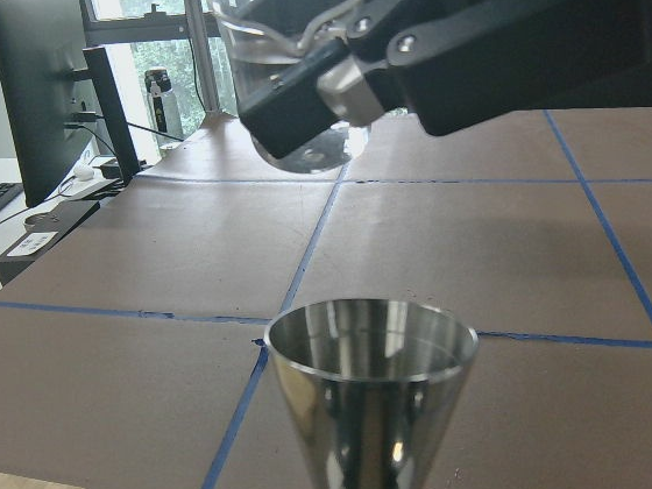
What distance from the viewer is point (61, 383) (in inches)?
21.90

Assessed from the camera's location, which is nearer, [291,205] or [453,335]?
[453,335]

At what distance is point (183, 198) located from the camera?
37.33 inches

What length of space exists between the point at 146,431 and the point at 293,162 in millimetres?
384

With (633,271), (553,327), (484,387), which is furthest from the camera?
(633,271)

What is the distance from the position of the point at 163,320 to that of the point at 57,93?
57.3 cm

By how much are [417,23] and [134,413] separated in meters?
0.47

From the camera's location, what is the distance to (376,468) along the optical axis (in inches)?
7.39

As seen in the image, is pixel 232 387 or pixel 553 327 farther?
pixel 553 327

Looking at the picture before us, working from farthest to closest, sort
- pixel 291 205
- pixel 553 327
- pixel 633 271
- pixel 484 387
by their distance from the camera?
pixel 291 205
pixel 633 271
pixel 553 327
pixel 484 387

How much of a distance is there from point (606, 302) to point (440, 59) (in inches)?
21.63

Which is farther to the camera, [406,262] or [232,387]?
[406,262]

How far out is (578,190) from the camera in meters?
0.84

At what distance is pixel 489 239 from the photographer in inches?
29.12

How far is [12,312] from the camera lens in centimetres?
67.9

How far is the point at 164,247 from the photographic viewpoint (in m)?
0.80

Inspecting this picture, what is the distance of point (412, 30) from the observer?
14.6 centimetres

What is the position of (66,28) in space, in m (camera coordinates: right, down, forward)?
(-0.494, -0.412, 1.024)

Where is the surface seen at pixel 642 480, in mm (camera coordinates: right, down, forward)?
(238, 178, 408)

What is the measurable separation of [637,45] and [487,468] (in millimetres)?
379

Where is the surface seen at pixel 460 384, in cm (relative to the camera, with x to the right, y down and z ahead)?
(4.7, 4.9, 19.1)

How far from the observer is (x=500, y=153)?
100.9 cm

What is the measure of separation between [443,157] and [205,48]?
655 mm
